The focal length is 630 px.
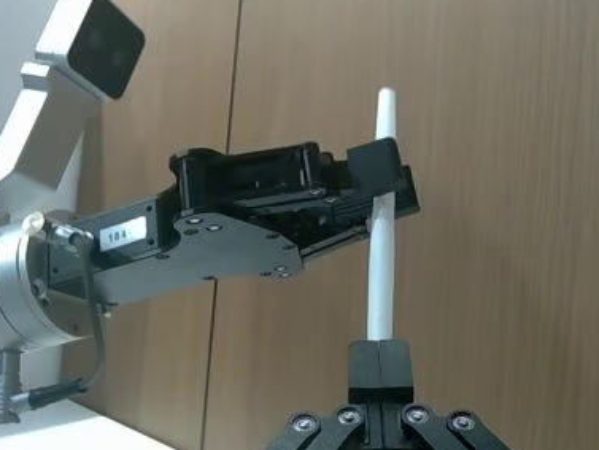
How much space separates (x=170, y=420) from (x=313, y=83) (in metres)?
0.486

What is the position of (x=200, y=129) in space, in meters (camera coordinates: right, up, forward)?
(-0.129, 0.126, 0.829)

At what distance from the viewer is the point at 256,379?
74.0 cm

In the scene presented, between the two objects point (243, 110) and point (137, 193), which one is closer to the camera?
point (243, 110)

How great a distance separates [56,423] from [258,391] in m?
0.317

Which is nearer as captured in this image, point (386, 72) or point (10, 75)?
point (386, 72)

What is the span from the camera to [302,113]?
2.320 feet

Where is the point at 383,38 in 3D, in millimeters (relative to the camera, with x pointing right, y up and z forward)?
(87, 191, 633)

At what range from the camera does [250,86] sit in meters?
0.769

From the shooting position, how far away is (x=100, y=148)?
99.9 cm

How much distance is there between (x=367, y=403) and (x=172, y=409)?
2.435ft

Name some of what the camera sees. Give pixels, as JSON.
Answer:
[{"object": "straw", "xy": [382, 255]}]

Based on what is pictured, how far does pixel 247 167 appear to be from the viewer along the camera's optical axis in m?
0.260

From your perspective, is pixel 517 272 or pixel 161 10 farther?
pixel 161 10

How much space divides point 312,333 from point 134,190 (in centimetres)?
39.3

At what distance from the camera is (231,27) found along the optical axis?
0.795 meters

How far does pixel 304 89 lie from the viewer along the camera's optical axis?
707mm

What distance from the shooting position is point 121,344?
0.941 m
